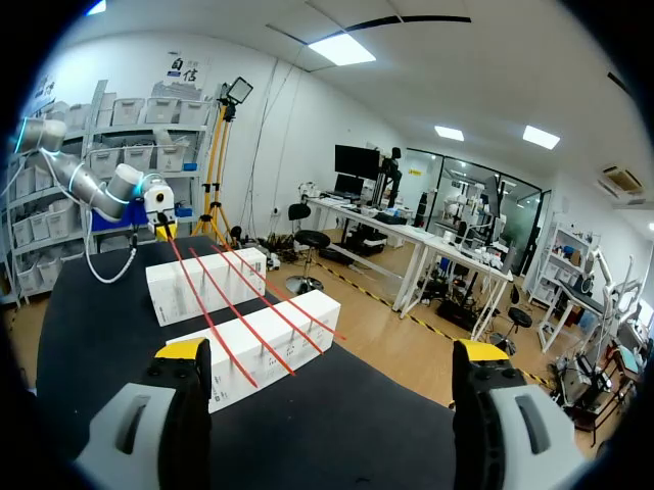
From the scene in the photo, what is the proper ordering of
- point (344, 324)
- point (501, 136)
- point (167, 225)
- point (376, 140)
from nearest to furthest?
point (167, 225), point (344, 324), point (501, 136), point (376, 140)

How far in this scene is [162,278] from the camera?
0.303 metres

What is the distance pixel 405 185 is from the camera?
223.22 inches

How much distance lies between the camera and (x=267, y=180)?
2.727 metres

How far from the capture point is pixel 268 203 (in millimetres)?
2890

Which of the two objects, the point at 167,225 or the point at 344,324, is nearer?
the point at 167,225

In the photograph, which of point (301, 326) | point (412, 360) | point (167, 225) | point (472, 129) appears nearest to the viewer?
point (301, 326)

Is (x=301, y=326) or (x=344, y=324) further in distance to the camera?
(x=344, y=324)

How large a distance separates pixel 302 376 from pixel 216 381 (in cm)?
16.2

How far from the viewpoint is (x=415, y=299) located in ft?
7.184

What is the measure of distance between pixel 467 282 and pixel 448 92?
2721mm

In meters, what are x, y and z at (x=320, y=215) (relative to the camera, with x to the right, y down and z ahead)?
(-0.194, -0.548, 3.449)

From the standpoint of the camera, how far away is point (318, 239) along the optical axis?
184.9cm

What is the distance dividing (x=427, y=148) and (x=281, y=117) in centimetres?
430.8

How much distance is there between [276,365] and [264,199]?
2.808m

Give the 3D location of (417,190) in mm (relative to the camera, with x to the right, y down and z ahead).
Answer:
(2343, -1640, 5459)

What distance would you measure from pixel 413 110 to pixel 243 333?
14.092 ft

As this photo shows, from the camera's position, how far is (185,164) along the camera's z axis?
1587mm

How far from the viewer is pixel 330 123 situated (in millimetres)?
3160

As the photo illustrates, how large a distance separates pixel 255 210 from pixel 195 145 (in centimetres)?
123.8

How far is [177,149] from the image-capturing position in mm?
1270

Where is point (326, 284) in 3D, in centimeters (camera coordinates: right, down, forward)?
(-6.2, 36.0, 223.1)

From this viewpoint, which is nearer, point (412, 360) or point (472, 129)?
point (412, 360)
